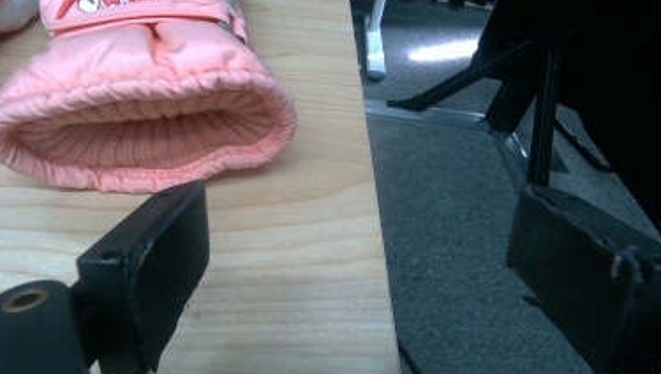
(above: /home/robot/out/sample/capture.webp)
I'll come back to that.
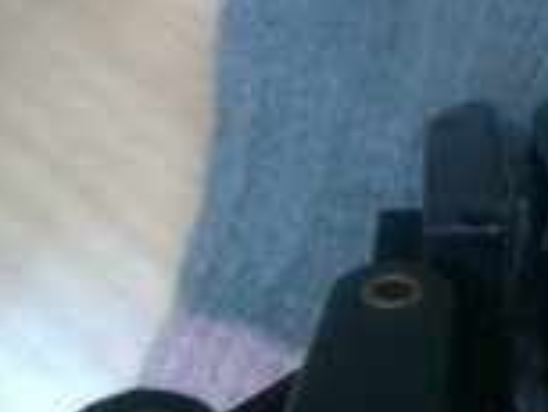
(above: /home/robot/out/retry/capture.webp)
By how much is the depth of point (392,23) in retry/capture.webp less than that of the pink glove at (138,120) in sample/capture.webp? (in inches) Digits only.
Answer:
1.1
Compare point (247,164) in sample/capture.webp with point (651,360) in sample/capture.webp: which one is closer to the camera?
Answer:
point (651,360) in sample/capture.webp
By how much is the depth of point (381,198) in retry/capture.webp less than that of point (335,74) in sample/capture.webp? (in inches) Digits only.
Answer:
4.9
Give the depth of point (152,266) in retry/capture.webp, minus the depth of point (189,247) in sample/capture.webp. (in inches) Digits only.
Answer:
2.3
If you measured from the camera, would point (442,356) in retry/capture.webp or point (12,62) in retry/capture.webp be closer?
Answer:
point (442,356) in retry/capture.webp
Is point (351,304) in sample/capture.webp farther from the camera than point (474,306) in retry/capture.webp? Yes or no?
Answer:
yes
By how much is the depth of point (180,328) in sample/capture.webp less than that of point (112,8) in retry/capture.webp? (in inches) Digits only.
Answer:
1.7
